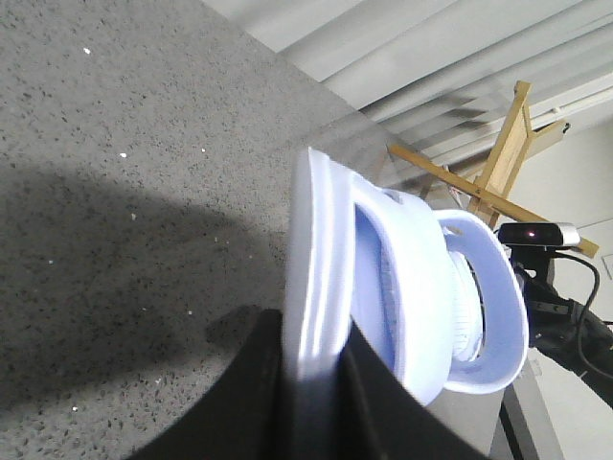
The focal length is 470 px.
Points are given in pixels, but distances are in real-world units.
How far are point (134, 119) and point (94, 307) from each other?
132 mm

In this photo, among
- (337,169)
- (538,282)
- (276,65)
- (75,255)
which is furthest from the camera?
(276,65)

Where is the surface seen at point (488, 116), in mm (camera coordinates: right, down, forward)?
(459, -240, 1206)

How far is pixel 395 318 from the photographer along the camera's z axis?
0.477 feet

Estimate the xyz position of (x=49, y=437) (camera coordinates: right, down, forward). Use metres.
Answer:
(-0.109, 0.096, 0.202)

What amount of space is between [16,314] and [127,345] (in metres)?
0.060

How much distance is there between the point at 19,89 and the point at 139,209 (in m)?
0.089

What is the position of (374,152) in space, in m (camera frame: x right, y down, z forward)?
(0.122, -0.105, 0.852)

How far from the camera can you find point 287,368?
0.090 m

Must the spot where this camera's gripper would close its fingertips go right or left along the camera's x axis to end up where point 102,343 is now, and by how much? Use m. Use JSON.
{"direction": "left", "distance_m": 0.102}

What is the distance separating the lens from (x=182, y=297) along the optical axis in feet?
0.982

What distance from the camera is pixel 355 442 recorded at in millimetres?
74

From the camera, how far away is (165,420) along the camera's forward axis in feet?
0.844

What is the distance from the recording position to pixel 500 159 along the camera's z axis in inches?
36.57

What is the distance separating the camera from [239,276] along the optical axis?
0.360 metres

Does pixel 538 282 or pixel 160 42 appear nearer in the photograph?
pixel 160 42

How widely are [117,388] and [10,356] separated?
0.056 m

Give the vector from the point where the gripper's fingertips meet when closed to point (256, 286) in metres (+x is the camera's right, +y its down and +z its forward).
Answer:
(-0.040, 0.027, 0.259)

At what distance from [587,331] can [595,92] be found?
1056 mm

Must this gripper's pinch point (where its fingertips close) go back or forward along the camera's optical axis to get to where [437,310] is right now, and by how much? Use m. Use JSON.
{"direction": "forward", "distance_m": 0.022}

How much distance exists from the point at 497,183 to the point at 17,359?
103.0 centimetres

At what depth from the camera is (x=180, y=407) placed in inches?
10.62

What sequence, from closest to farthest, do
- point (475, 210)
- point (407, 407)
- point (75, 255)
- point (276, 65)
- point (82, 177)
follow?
point (407, 407)
point (75, 255)
point (82, 177)
point (276, 65)
point (475, 210)

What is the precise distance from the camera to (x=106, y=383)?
9.19 inches

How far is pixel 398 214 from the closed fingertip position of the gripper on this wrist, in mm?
48

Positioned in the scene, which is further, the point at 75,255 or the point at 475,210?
the point at 475,210

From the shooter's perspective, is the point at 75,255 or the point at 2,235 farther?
the point at 75,255
